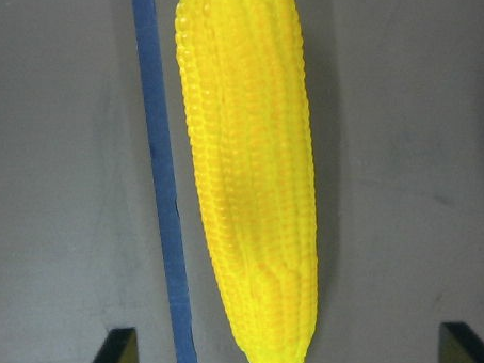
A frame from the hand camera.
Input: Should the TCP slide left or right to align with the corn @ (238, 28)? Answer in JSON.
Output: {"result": "left"}
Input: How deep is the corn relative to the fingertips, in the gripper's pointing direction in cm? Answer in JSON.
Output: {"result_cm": 2.8}
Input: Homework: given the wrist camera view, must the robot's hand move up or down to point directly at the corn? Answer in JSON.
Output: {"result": "up"}
